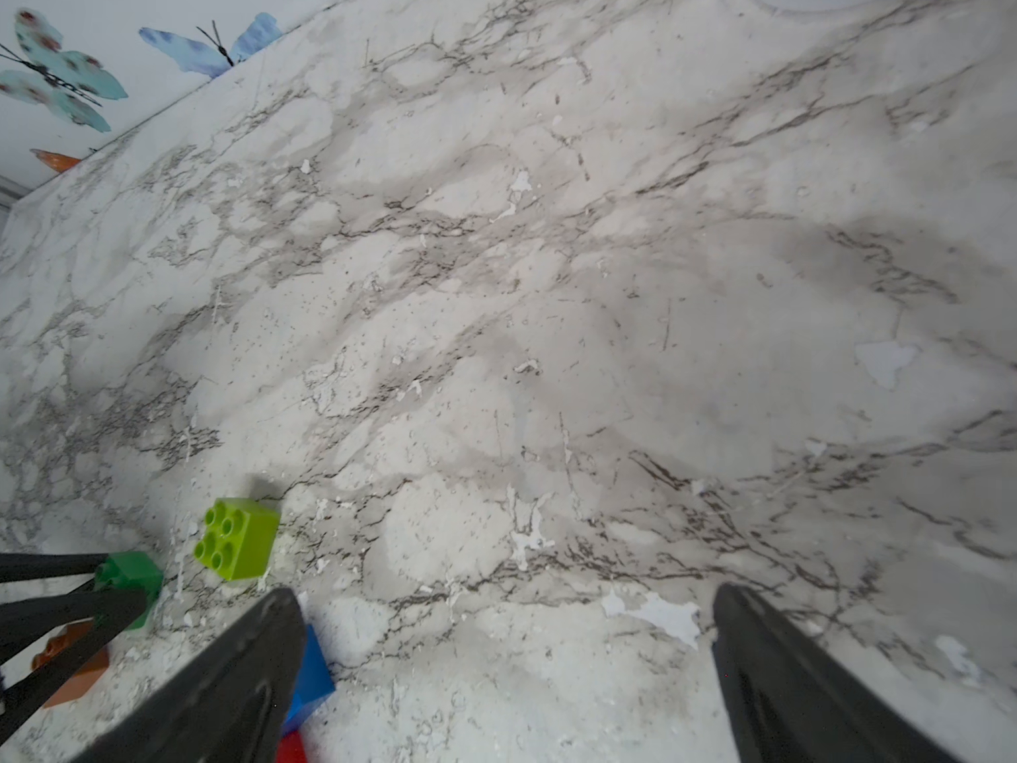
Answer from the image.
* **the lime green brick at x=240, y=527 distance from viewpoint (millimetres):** 229
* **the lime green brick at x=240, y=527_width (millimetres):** 37
